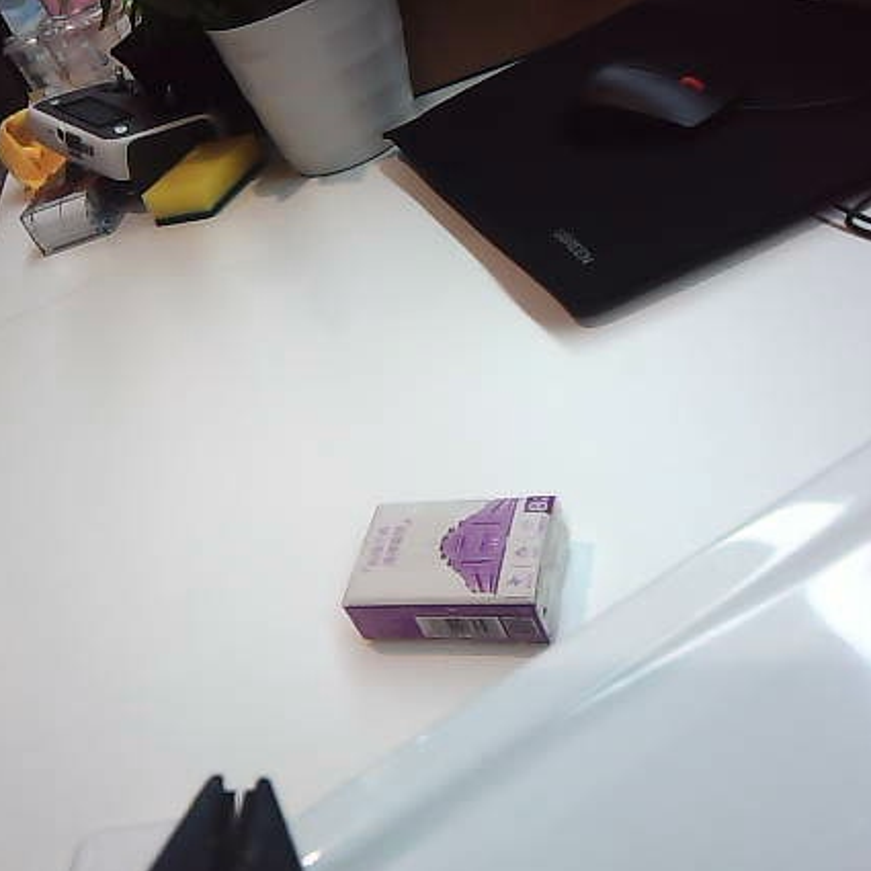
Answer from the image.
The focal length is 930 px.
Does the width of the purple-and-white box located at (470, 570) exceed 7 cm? Nope.
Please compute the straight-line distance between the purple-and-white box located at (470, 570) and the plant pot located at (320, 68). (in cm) Approximately 51.8 cm.
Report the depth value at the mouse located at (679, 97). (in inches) Roughly 21.1 in.
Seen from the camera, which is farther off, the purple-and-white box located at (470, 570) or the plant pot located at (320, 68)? Probably the plant pot.
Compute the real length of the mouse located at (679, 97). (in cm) About 8.7 cm.
